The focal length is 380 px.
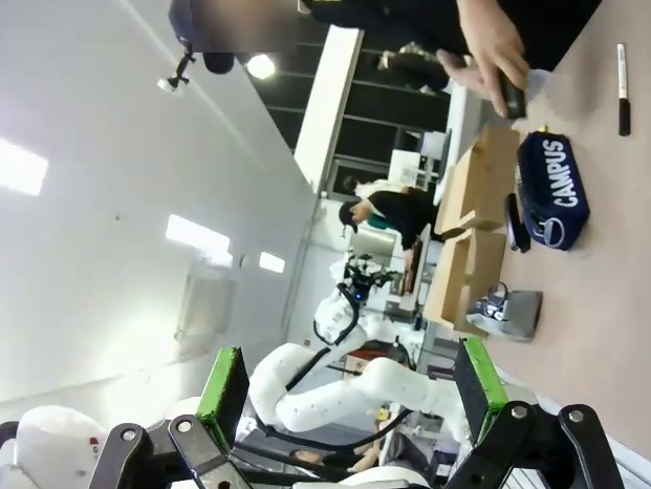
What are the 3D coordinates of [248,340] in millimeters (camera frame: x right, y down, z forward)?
(-961, 1199, 4627)

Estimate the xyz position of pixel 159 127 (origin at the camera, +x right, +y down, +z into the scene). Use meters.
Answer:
(-1.153, -0.820, 2.414)

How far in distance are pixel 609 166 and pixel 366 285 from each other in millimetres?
966

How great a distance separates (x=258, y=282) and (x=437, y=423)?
2.804 metres

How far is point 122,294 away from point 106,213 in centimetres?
57.0

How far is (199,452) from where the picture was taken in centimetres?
8.3

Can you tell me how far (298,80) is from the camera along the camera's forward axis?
572.6cm

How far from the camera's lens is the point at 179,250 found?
2.920 metres

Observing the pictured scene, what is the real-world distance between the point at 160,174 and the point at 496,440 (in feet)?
9.181

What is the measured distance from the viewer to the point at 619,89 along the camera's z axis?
376mm

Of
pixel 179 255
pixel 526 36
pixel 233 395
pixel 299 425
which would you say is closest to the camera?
pixel 233 395

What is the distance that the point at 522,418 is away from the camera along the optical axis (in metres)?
0.088

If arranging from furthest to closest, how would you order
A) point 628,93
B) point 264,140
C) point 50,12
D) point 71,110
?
1. point 264,140
2. point 71,110
3. point 50,12
4. point 628,93

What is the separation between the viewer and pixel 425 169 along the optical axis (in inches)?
198.70

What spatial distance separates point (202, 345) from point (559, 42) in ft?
11.886

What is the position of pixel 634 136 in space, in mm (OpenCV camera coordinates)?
(372, -133, 339)

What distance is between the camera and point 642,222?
314 mm

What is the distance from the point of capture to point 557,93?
0.607 metres

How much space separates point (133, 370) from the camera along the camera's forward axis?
2.459 meters

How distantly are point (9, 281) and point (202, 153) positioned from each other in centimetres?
193.0

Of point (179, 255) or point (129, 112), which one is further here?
point (179, 255)

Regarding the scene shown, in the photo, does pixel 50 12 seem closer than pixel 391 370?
No
